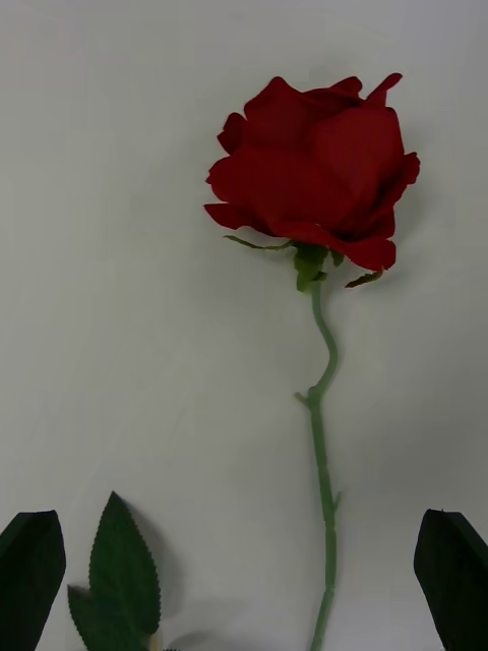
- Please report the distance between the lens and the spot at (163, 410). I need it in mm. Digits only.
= 218
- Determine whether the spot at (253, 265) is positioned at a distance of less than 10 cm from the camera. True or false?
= false
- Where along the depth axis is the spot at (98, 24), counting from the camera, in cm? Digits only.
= 20.3
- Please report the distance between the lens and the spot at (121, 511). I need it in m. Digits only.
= 0.221
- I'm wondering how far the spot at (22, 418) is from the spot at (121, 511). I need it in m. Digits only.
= 0.075
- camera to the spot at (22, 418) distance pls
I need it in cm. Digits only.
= 22.0
